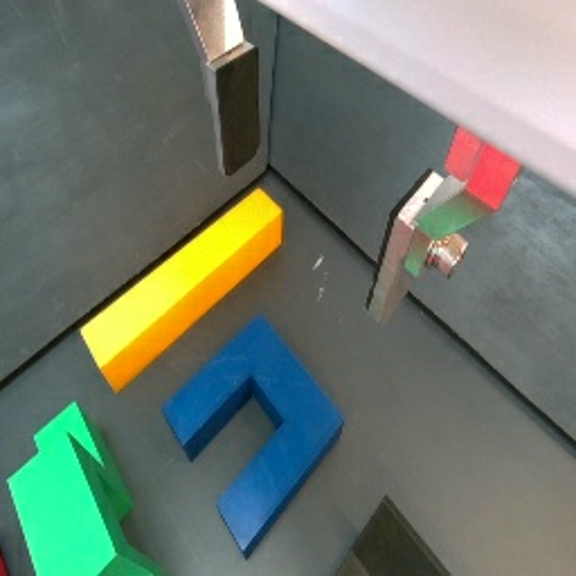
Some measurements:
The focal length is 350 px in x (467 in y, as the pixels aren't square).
I need to know which is nearer the camera, the surface at column 57, row 491 or the surface at column 345, row 484.
surface at column 57, row 491

I'd like to know how much farther the surface at column 493, row 505 is than the surface at column 410, row 212 from where the camera is. [mm] Roughly is fine. Just the number.
157

What's the distance between the surface at column 84, row 293 and the surface at column 57, row 491 in mm? Roughly is fine. Just the number.
193

Estimate the camera's range to the surface at column 534, row 448. [mm] Roughly is fine. Just the number.
287

Along the viewing direction, how far away is the surface at column 426, row 293 in mm? Roughly is fine. Just the number.
345

depth from camera for the surface at column 84, row 293
[mm] Roughly is fine. Just the number.
335

